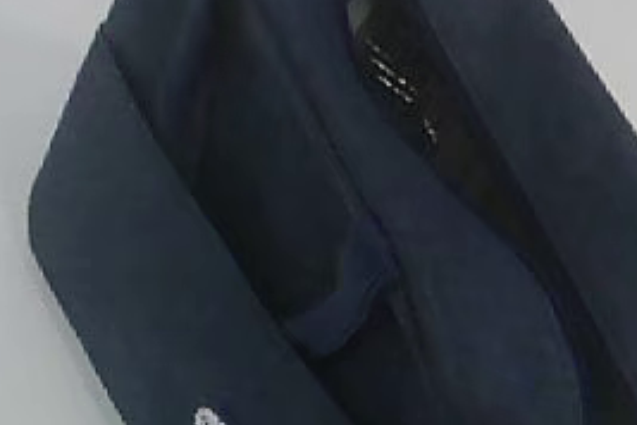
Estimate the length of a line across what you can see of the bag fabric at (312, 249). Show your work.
True span ≈ 21.1 cm
Edge pixels: (98, 370), (602, 86)
Span in the image = sqrt((602 - 98)^2 + (370 - 86)^2) = 579 px
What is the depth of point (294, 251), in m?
0.337
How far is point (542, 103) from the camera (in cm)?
36.6
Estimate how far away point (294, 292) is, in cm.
34.1
